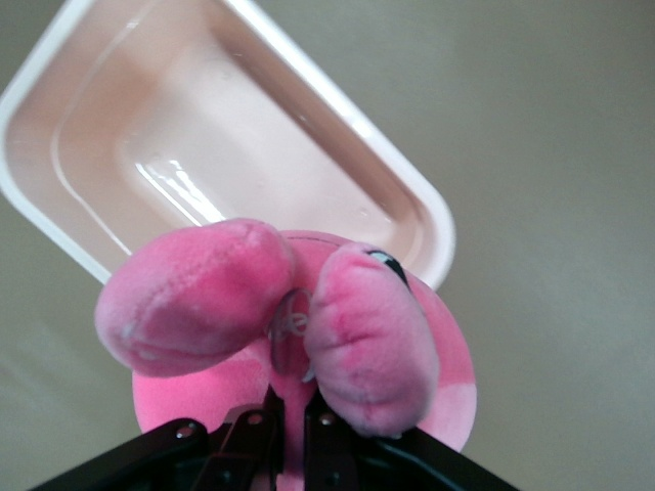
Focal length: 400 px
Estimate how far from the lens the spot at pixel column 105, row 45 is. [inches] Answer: Looks like 13 in.
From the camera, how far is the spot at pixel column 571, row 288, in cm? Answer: 46 cm or so.
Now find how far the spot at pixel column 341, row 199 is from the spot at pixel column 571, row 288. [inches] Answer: approx 11 in
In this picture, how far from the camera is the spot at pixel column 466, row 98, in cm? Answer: Approximately 41 cm.
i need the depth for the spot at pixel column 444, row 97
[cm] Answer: I'd estimate 41 cm.
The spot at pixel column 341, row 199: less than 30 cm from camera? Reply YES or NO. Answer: NO.
